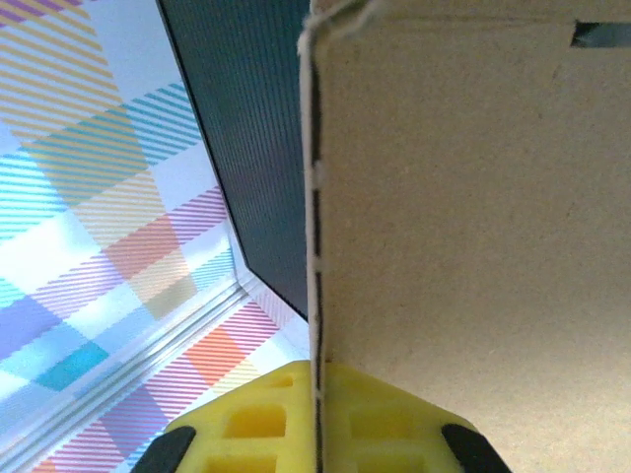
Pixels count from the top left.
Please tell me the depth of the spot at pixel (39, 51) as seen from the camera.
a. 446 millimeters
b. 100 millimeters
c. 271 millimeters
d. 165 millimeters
c.
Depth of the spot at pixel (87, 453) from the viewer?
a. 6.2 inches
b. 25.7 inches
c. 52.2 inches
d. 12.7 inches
b.
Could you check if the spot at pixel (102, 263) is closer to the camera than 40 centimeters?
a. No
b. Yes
a.
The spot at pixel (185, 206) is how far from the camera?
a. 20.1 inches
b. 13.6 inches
a.
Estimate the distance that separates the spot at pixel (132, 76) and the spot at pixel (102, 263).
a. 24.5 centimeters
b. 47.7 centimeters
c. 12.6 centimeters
a.
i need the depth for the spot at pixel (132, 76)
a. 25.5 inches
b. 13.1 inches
b.
